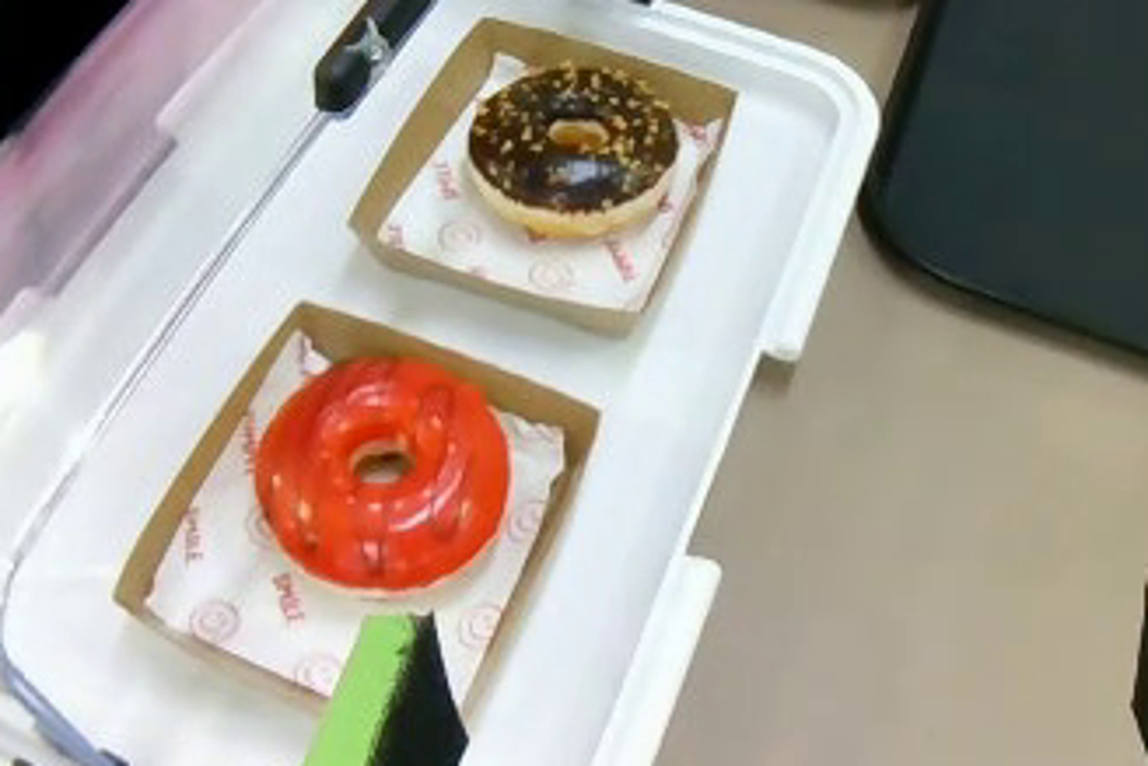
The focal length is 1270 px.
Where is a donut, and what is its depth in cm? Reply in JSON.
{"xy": [383, 466], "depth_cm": 44.9}
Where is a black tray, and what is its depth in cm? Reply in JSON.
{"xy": [1121, 134], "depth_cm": 65.3}
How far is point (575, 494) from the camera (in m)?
0.474
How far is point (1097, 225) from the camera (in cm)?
61.0
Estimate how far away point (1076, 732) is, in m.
0.441
